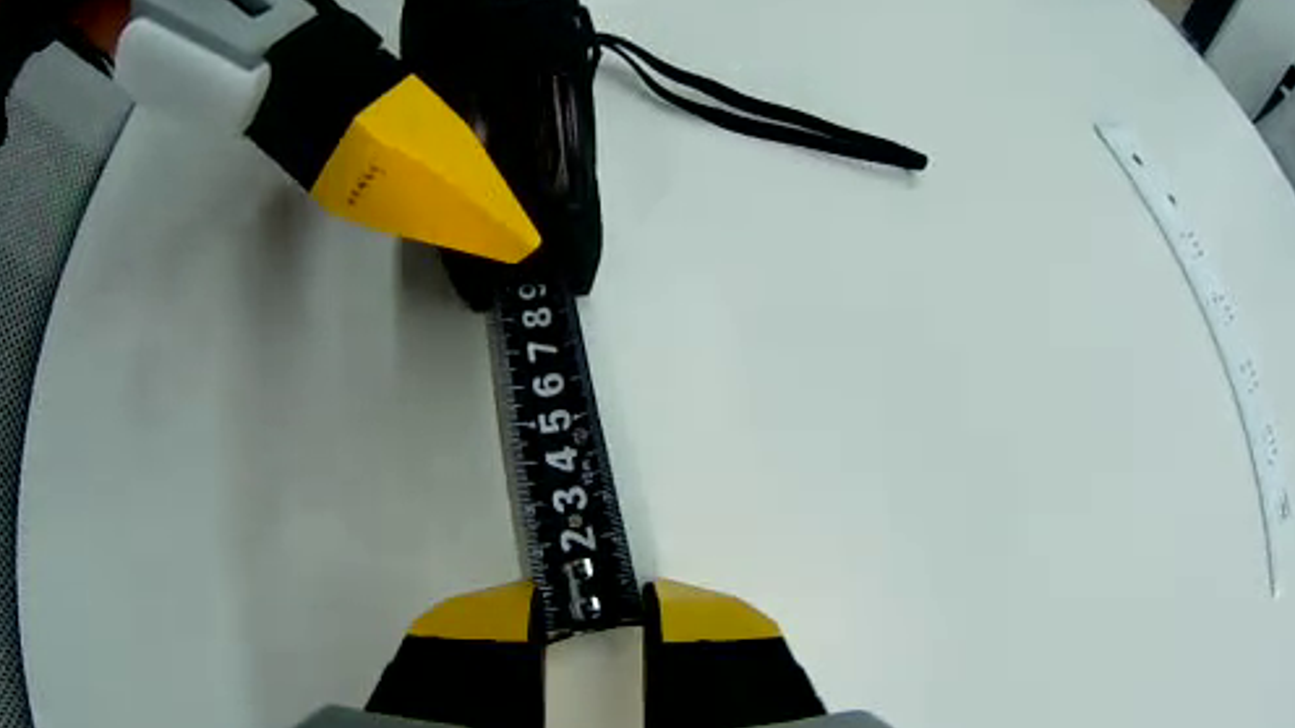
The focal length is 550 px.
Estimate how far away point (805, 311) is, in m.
0.16
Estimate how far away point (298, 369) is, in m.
0.16
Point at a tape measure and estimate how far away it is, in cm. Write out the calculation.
Position in the image: (570, 525)
Endpoints: (509, 468), (603, 447)
Size in pixels = √((603 − 509)² + (468 − 447)²) = 96 px
True size ≈ 2.2 cm
Distance = focal length × true size ÷ size in pixels = 550 × 2.2 ÷ 96 = 12.6 cm
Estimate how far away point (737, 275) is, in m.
0.17
